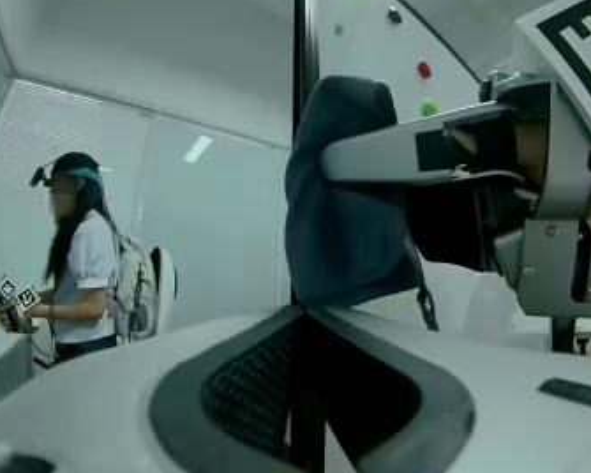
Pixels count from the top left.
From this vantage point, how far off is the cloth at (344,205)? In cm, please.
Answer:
~14.1 centimetres
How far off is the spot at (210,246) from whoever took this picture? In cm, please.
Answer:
~206.7 centimetres
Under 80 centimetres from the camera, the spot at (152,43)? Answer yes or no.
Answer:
No
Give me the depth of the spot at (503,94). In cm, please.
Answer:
~9.5 centimetres
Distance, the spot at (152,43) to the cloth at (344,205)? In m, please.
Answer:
~2.515 metres
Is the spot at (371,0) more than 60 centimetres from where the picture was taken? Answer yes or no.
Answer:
No
